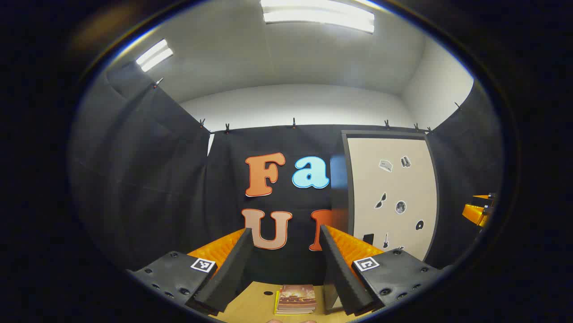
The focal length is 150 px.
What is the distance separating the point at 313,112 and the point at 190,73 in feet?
7.610

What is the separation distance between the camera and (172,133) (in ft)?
2.374

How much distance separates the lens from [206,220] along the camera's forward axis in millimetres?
855

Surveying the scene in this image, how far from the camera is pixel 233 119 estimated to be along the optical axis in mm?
2014

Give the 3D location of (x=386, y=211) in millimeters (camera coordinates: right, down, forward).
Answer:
(299, 160, 324)

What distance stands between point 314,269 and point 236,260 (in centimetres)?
93.8

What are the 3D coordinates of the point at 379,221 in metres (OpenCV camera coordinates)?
(0.273, 0.191, 0.318)

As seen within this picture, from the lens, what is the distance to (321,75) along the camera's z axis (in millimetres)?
1883

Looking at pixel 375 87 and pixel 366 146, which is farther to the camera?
pixel 375 87

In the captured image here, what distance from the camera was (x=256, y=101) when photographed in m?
2.076

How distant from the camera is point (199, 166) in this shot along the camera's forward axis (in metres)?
1.007

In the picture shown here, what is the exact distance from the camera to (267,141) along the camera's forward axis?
1156 millimetres

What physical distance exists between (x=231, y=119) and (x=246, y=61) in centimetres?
110.6

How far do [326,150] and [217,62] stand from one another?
2.246 metres

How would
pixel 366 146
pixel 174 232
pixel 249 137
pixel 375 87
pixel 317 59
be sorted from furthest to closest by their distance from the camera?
pixel 375 87
pixel 317 59
pixel 249 137
pixel 174 232
pixel 366 146

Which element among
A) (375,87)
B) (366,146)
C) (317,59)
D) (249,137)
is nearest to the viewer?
(366,146)

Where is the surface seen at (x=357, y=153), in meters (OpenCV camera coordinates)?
(0.230, -0.035, 0.416)

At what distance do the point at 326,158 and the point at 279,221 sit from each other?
59.3 cm

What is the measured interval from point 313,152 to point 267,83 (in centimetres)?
191.6

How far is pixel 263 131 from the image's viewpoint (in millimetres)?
1212

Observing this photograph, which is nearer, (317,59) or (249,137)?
(249,137)

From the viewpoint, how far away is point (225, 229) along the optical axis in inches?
33.31

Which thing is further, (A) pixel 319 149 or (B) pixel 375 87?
(B) pixel 375 87
